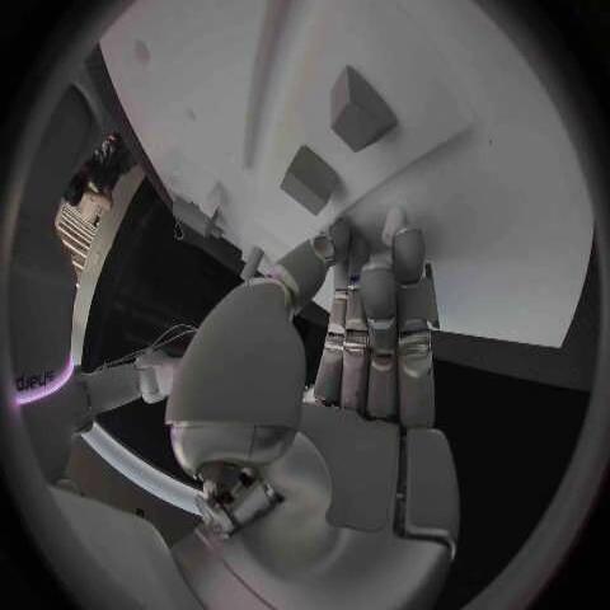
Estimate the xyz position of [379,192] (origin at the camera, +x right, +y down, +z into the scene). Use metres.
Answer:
(0.037, -0.046, 0.077)

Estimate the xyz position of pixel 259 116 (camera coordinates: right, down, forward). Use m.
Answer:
(-0.025, -0.078, 0.066)

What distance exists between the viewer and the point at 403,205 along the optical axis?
0.247ft

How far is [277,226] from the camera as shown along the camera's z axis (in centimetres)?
15.1

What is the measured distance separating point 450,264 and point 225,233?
0.965ft

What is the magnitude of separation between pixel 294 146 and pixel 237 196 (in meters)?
0.097

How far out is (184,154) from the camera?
0.350ft

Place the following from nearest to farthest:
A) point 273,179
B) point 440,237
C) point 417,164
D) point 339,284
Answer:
point 417,164 → point 440,237 → point 273,179 → point 339,284

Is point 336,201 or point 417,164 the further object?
point 336,201

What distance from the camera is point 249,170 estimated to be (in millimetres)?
105

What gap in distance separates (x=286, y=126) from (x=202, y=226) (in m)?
0.182

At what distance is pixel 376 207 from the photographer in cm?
8.7

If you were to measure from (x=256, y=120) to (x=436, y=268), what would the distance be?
0.436ft

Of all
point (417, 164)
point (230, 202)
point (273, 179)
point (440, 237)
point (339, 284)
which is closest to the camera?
point (417, 164)

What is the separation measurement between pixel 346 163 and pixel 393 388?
9.0 centimetres

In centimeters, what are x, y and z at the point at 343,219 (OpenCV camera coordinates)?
(2.5, -4.6, 11.0)

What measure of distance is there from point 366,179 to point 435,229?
1.76 inches

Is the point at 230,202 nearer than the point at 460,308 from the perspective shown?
No

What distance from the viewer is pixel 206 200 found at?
0.134 meters

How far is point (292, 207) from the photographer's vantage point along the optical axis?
0.116m

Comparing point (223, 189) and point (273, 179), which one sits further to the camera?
point (223, 189)

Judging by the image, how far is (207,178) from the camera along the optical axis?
12.8 cm

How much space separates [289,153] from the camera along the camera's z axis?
0.074 m
